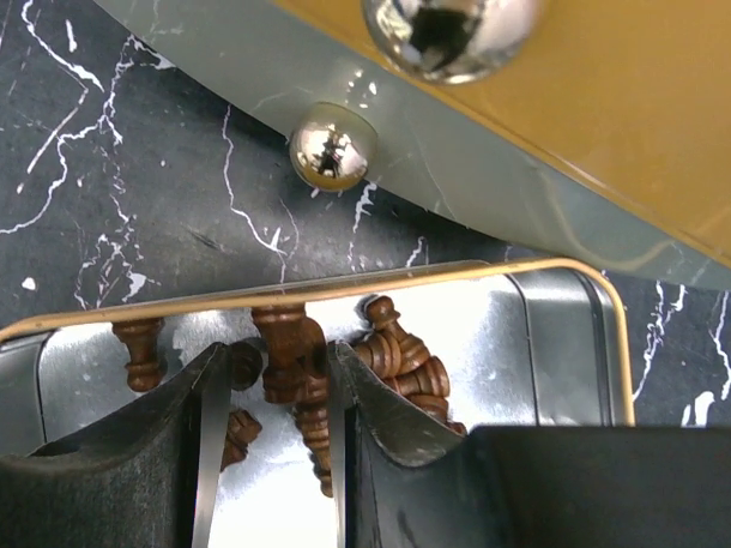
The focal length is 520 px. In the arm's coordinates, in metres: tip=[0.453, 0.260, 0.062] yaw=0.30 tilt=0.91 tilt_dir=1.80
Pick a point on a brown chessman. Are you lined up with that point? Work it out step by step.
Brown chessman: pixel (243, 426)
Going straight down, the gripper lands at: (273, 352)
Error right in the picture ≈ -0.009 m
Error up in the picture ≈ -0.026 m
Picture right, in the arm's axes = (cos(yaw), sin(yaw)) = (cos(0.30), sin(0.30)) = (0.955, 0.296)
Picture up, in the arm's axes = (-sin(yaw), cos(yaw)) = (-0.296, 0.955)
Move = error right * picture right + error up * picture up = -0.009 * (0.955, 0.296) + (-0.026) * (-0.296, 0.955) = (-0.001, -0.027) m
Target = tip + move = (0.453, 0.260) + (-0.001, -0.027) = (0.452, 0.233) m
Distance to move = sqrt((-0.001)^2 + (-0.027)^2) = 0.027 m
Lined up (within 0.02 m)? 0.027 >= 0.02, so no
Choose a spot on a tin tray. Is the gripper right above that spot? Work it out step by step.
Tin tray: pixel (519, 323)
Going straight down, the gripper lands at: (273, 352)
Error right in the picture ≈ 0.097 m
Error up in the picture ≈ 0.008 m
Picture right, in the arm's axes = (cos(yaw), sin(yaw)) = (cos(0.30), sin(0.30)) = (0.955, 0.296)
Picture up, in the arm's axes = (-sin(yaw), cos(yaw)) = (-0.296, 0.955)
Move = error right * picture right + error up * picture up = 0.097 * (0.955, 0.296) + 0.008 * (-0.296, 0.955) = (0.090, 0.036) m
Target = tip + move = (0.453, 0.260) + (0.090, 0.036) = (0.543, 0.296) m
Distance to move = sqrt(0.090^2 + 0.036^2) = 0.097 m
Lined up (within 0.02 m)? 0.097 >= 0.02, so no
